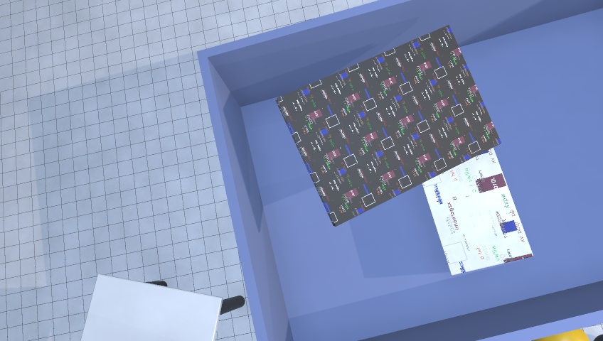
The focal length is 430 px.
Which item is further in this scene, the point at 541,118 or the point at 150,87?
the point at 150,87

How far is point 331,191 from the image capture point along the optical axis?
493 mm

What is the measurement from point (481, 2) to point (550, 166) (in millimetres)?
252

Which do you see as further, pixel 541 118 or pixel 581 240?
pixel 541 118

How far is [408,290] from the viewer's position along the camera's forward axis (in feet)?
1.960

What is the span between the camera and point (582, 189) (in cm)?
60.3

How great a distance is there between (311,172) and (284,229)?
17.1 centimetres

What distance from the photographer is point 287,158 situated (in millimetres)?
657

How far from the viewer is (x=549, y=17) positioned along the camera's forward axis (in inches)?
25.37

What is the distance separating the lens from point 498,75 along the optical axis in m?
0.652

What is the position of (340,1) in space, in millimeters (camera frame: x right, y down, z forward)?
(64, -277, 709)

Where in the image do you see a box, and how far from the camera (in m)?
(476, 215), 0.538 m

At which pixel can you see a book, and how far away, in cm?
(388, 123), 50.9 cm

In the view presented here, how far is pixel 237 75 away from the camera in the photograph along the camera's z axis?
58.3 cm

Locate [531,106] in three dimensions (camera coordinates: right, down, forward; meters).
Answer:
(0.339, -0.094, 0.636)

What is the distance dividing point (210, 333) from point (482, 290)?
365 mm

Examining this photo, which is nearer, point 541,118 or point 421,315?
point 421,315

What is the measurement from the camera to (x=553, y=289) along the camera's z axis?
0.579m

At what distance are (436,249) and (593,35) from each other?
0.403 metres
